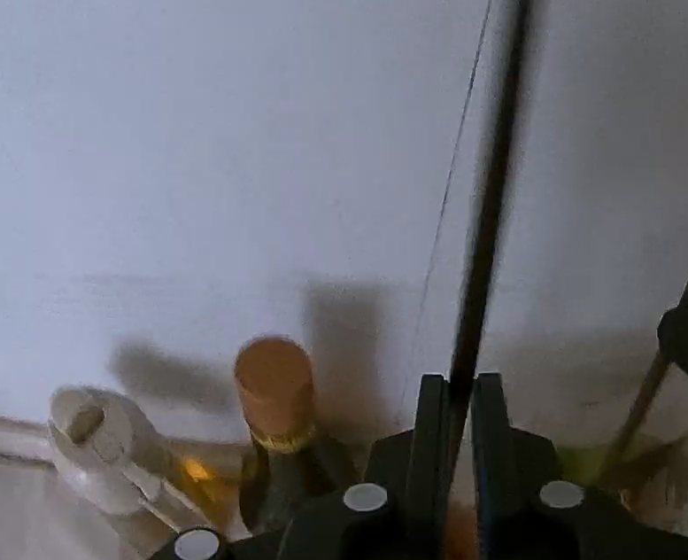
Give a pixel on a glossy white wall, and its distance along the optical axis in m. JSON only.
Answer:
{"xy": [184, 45], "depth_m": 0.161}

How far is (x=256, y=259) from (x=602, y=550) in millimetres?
196

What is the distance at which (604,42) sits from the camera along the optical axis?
0.507 feet

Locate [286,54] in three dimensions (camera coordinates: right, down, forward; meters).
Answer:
(-0.021, -0.072, 0.164)

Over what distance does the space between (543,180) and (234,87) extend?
0.404ft

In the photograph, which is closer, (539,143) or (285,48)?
(285,48)

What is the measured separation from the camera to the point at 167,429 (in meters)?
0.364

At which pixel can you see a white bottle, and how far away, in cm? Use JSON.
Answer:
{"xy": [95, 432], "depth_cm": 25.3}

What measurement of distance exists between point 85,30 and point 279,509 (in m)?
0.240

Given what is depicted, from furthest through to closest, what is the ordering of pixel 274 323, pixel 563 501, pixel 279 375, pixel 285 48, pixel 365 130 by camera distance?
1. pixel 274 323
2. pixel 279 375
3. pixel 365 130
4. pixel 285 48
5. pixel 563 501

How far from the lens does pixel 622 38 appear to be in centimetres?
15.2

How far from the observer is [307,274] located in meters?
0.243

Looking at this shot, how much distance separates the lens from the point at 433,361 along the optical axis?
0.295m

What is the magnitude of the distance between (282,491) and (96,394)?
10.8 centimetres

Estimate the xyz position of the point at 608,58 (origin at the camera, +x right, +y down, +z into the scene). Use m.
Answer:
(0.089, -0.077, 0.159)

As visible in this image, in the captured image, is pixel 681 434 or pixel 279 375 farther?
pixel 681 434

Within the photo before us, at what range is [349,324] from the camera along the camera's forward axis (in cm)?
27.0

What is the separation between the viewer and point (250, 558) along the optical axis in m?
0.070

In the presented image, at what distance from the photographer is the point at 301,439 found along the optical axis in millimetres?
241

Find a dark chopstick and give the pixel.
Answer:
(497, 177)
